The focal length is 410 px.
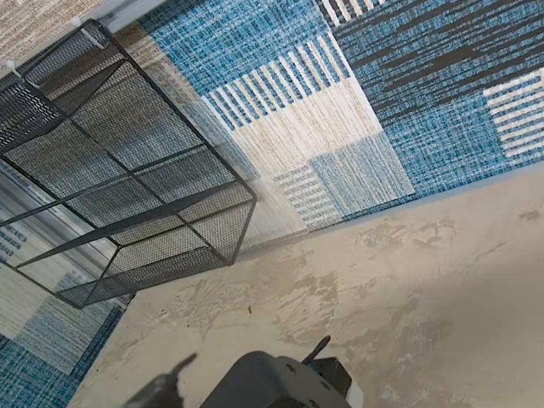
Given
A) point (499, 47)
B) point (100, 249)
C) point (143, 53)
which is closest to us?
point (499, 47)

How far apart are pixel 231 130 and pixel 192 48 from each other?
0.12m

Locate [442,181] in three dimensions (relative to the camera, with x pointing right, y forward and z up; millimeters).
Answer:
(248, 566, 29)

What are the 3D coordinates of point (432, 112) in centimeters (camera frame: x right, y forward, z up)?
(20.9, 50.6, 11.2)

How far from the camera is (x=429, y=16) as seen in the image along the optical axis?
433 mm

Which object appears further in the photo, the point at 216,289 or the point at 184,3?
the point at 216,289

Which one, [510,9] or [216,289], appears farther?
[216,289]

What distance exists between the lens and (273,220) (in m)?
0.73

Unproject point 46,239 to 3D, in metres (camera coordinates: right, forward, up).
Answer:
(-0.383, 0.891, -0.054)

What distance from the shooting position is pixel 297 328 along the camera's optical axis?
0.55 metres

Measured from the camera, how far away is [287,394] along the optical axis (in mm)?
189

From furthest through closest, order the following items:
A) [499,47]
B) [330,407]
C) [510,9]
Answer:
[499,47] → [510,9] → [330,407]

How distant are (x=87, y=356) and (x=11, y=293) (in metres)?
0.17

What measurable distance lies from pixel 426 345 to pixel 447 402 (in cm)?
6.0

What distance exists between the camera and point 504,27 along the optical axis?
1.340ft

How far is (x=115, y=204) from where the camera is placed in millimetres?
787

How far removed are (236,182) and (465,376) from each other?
1.346 feet

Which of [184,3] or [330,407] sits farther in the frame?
[184,3]

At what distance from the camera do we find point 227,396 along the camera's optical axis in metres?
0.20

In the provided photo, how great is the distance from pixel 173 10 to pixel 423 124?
0.34 metres

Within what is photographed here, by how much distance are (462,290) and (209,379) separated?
1.147ft

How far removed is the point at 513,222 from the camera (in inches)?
17.11

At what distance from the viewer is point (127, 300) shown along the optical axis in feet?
3.16
